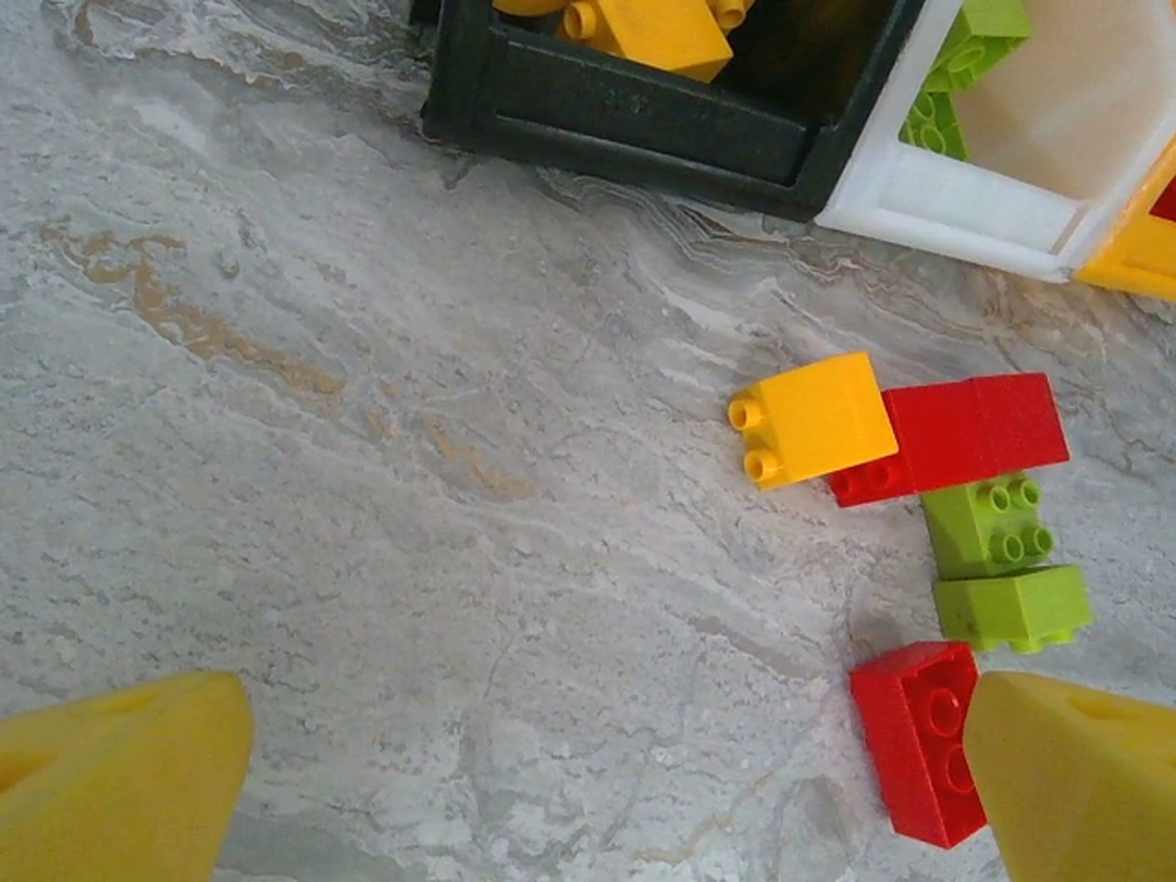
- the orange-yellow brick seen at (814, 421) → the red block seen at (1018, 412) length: 0.085 metres
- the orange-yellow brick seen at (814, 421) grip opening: 0.041 metres
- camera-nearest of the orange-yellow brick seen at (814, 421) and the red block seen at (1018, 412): the orange-yellow brick
